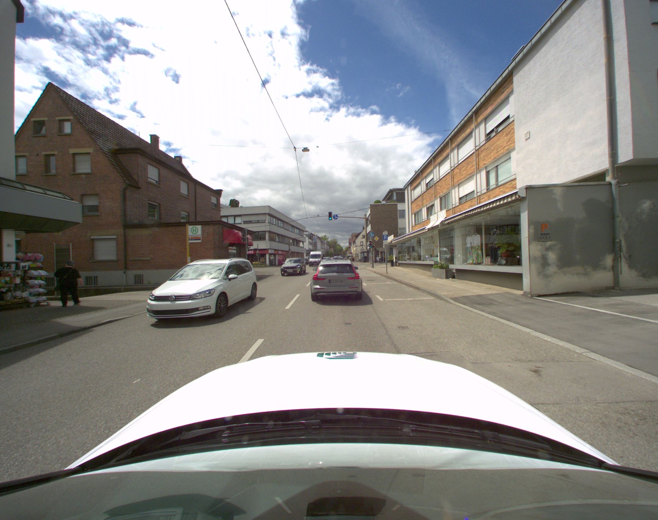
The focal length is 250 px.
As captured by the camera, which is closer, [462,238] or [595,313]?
[595,313]

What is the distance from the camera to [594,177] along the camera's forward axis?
8.37m

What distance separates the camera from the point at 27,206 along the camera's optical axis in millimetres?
7709

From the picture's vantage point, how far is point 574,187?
300 inches

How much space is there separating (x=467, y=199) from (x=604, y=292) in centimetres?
1078

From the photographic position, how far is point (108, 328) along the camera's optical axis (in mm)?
6092

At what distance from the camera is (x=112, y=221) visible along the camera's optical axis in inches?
683

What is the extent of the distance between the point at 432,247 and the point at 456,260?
20.1 ft

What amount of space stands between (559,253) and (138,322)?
40.9 feet

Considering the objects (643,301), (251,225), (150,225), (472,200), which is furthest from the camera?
(251,225)

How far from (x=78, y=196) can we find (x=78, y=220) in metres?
12.3

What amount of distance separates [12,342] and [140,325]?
201 centimetres

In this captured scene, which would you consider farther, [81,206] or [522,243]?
[81,206]

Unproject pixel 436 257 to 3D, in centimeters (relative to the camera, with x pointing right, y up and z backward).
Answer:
(734, 11, -1766)

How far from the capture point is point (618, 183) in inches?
299

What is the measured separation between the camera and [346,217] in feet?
94.4

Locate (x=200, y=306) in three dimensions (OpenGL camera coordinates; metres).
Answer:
(-3.49, -1.24, -6.46)

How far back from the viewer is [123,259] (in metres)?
17.3

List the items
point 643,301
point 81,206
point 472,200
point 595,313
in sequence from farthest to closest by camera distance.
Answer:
1. point 472,200
2. point 81,206
3. point 643,301
4. point 595,313

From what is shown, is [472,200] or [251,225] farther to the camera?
[251,225]

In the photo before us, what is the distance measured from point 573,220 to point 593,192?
1.05m

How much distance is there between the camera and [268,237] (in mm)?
51131

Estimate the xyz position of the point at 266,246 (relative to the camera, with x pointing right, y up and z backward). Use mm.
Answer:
(-13645, 2376, -50259)
